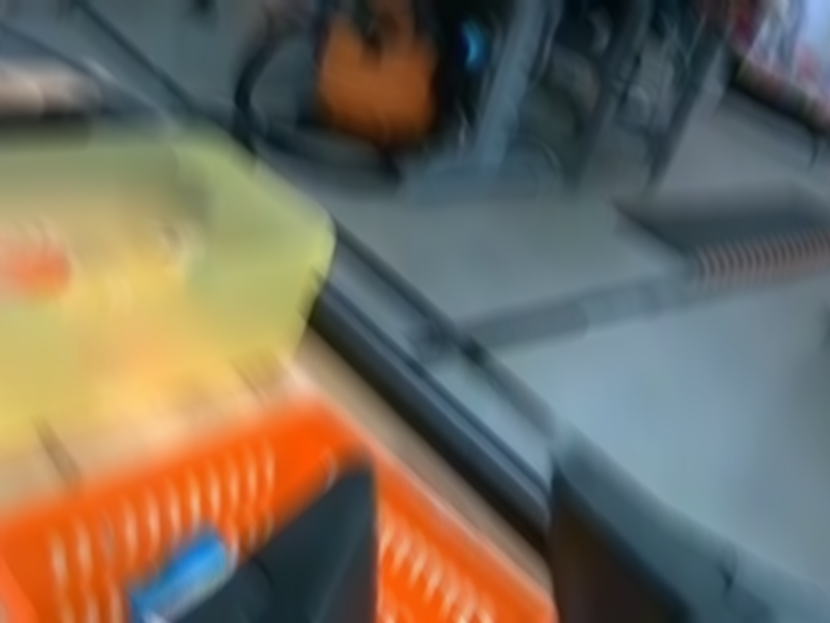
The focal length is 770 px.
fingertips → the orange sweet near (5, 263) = 12.6 in
